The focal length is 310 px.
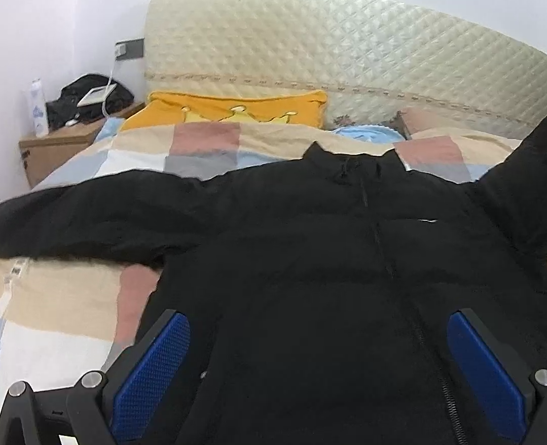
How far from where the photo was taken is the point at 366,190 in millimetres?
540

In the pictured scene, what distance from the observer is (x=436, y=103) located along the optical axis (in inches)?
38.51

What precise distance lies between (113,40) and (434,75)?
1.333m

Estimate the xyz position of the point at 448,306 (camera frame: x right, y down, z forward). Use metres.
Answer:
(0.199, 0.098, 0.310)

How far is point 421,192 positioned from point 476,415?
42.1 centimetres

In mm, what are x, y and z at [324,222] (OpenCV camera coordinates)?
(76, 0, 459)

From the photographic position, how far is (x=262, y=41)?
0.953 m

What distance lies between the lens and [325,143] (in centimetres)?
79.3

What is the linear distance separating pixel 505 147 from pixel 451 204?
20.77 inches

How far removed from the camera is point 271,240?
420 millimetres

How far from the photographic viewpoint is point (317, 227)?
1.473 feet

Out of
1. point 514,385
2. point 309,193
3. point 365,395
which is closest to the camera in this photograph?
point 514,385

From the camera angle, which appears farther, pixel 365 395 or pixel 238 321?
pixel 238 321

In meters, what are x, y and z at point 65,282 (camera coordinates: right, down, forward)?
(-0.309, 0.086, 0.378)

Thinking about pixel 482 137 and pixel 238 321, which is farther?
pixel 482 137

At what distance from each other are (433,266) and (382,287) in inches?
3.38

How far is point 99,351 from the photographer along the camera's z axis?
0.299 metres

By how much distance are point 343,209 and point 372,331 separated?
243mm

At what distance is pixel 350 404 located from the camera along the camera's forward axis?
0.216 m

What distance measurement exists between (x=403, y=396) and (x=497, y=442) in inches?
3.79

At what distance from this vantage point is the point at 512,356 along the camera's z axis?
6.6 cm

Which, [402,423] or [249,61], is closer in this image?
[402,423]

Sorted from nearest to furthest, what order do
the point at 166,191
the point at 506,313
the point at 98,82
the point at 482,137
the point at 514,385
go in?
1. the point at 514,385
2. the point at 506,313
3. the point at 166,191
4. the point at 482,137
5. the point at 98,82
